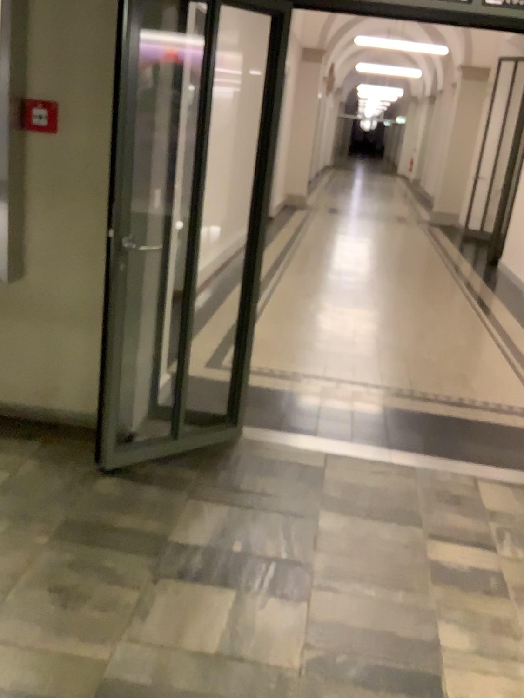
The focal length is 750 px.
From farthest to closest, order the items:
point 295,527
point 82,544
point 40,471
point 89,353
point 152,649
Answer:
point 89,353 → point 40,471 → point 295,527 → point 82,544 → point 152,649

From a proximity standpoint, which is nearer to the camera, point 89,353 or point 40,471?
point 40,471

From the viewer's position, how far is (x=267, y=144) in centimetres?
352

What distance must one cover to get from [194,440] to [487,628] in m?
1.64

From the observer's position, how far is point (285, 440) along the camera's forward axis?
395cm

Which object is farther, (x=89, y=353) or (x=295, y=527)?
(x=89, y=353)

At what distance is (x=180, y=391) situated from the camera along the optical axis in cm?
365

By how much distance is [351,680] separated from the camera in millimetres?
2311

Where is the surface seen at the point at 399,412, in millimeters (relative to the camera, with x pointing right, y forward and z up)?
(838, 4540, -386)

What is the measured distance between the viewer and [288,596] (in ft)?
8.82

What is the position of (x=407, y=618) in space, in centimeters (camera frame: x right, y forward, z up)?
(51, 264, -95)

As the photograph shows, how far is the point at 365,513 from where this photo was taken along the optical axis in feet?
10.9

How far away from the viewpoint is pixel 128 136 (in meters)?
3.05

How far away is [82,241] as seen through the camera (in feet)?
11.8

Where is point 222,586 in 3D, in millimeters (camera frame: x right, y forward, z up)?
(-144, 2700, -859)

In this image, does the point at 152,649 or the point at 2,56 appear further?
the point at 2,56

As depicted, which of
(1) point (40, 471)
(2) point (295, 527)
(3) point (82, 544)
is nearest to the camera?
(3) point (82, 544)

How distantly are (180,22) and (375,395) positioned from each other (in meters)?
2.48

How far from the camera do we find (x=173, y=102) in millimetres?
3610

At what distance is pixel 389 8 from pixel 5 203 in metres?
1.94

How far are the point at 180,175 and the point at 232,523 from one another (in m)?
1.75

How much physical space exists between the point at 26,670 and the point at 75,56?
99.8 inches

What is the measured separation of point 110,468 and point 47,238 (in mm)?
1132
